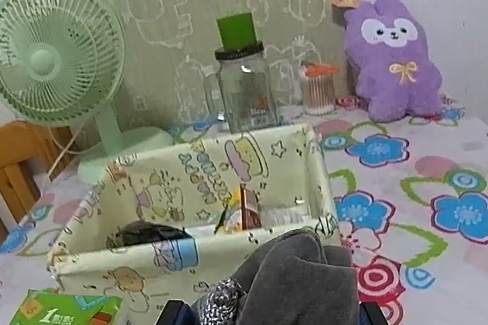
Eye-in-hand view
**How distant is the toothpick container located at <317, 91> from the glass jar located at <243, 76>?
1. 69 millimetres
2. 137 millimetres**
2

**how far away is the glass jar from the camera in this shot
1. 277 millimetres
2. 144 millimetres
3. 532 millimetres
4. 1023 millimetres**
3

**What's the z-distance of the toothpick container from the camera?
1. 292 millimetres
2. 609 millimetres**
2

